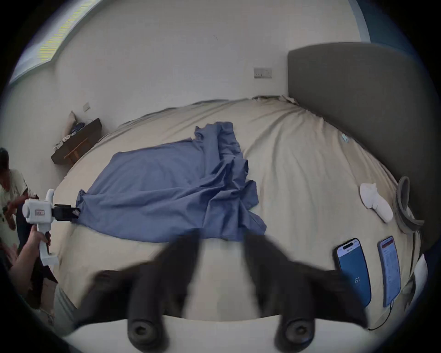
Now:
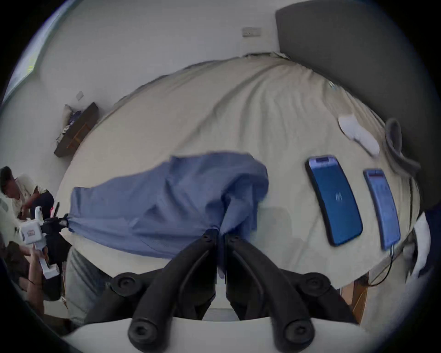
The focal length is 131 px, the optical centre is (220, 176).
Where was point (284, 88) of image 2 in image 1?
[304, 146]
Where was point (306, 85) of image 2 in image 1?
[323, 141]
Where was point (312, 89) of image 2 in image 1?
[330, 147]
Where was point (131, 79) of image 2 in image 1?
[140, 104]
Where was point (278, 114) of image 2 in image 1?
[304, 186]
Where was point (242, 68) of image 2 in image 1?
[255, 114]
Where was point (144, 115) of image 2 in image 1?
[147, 154]
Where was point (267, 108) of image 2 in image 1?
[292, 176]
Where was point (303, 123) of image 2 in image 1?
[329, 197]
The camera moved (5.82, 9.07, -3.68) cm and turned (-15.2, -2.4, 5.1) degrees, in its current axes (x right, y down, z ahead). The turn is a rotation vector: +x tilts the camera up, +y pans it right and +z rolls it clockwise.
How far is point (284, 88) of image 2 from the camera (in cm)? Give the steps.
Match in image 1: (304, 146)
Lens distortion: too large to triangulate
Depth by eye ≈ 35.7 cm
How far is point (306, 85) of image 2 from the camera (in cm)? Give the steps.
Match in image 1: (323, 141)
Lens distortion: too large to triangulate
Depth by eye ≈ 36.0 cm
